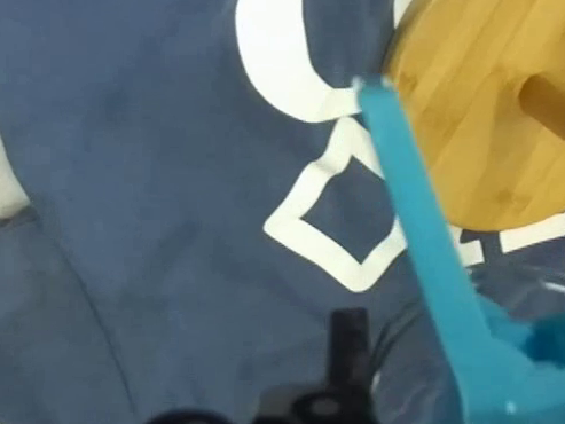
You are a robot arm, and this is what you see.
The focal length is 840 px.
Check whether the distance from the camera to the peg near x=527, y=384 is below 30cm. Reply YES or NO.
YES

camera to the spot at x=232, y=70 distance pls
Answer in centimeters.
37.9cm

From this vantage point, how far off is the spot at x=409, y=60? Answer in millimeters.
387mm

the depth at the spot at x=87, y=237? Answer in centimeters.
40.1cm

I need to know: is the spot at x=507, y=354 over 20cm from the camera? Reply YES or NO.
NO

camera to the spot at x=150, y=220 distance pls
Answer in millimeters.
406mm

